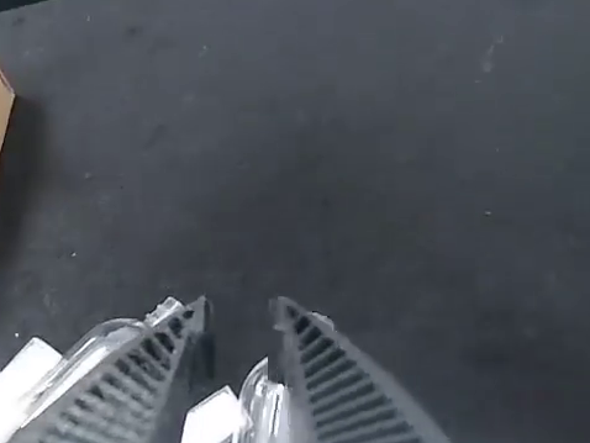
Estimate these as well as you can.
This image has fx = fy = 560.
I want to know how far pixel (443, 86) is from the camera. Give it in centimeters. 28.8
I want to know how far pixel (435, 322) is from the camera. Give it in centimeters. 22.3
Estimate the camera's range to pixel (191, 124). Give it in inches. 11.9
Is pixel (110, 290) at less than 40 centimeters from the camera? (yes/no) yes
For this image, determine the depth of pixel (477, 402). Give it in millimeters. 205
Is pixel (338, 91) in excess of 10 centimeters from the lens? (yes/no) yes
